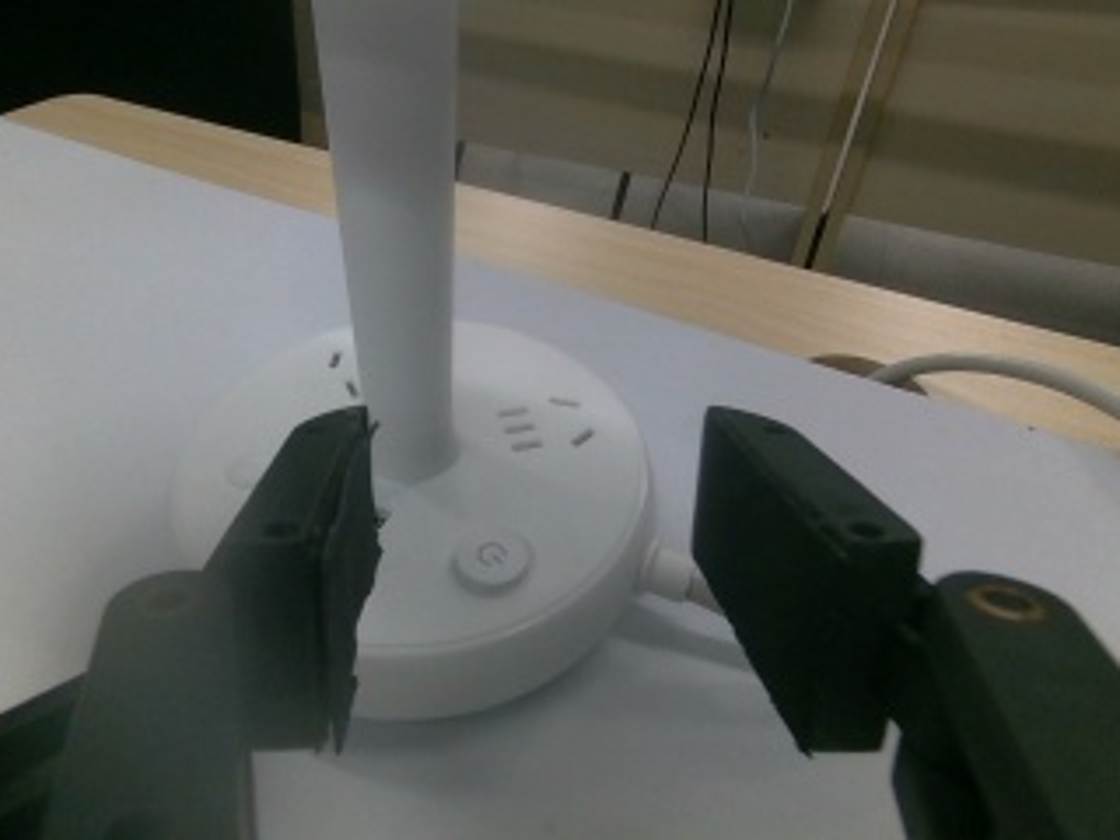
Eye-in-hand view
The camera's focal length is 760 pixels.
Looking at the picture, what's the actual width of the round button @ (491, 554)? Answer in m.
0.016 meters.

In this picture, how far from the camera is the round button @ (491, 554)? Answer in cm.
15.6 centimeters.

